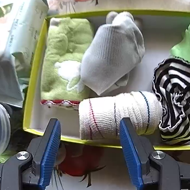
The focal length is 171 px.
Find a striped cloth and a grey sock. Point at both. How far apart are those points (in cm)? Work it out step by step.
Striped cloth: pixel (179, 95), depth ≈ 14.7 cm
Grey sock: pixel (111, 59), depth ≈ 16.2 cm
Gap across the image ≈ 7.4 cm
Depth gap = 16.2 - 14.7 = 1.5 cm
Straight-line distance = √(gap across the image² + depth gap²) = √(7.4² + 1.5²) = 7.6 cm
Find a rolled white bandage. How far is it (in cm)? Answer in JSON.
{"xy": [117, 115], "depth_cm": 14.9}
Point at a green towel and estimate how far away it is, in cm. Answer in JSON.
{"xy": [65, 56], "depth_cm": 19.4}
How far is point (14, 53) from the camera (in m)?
0.189
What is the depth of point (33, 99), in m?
0.201
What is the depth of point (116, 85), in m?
0.180
